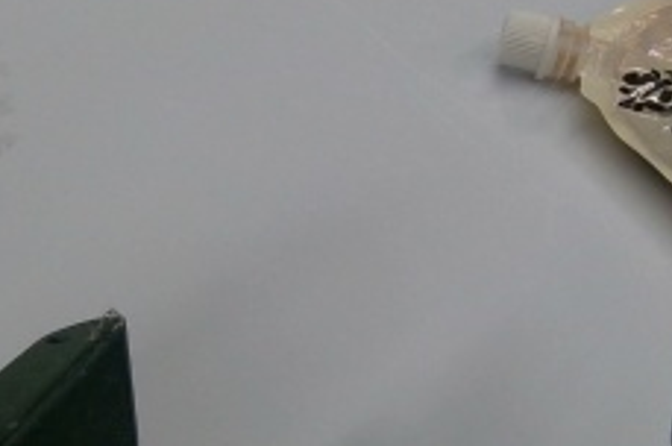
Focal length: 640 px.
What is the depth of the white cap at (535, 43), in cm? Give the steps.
Physical span ~ 2.6 cm
Opposite edges: (504, 34), (580, 57)
Span in pixels = sqrt((580 - 504)**2 + (57 - 34)**2) = 79 px
Depth = focal length * physical span / span in pixels = 640 * 2.6 / 79 = 21.1 cm
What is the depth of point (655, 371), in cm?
15.2
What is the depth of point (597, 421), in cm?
14.6
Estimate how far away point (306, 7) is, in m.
0.25
